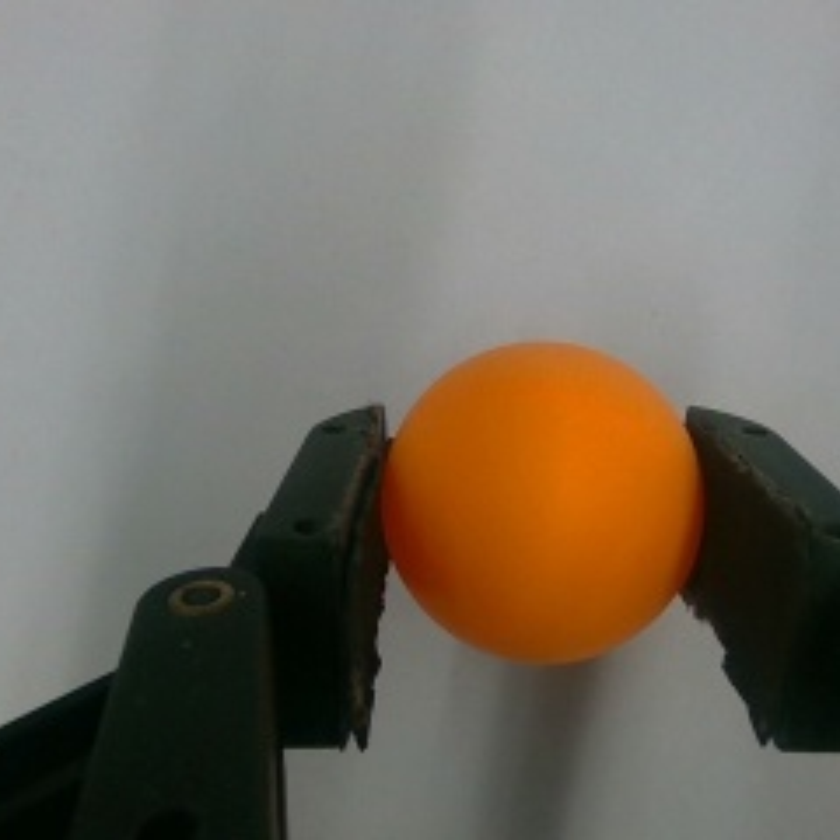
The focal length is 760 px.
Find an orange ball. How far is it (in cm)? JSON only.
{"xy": [544, 474], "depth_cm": 7.8}
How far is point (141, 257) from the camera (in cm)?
16.7
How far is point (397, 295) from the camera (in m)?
0.156
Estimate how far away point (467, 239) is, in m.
0.155
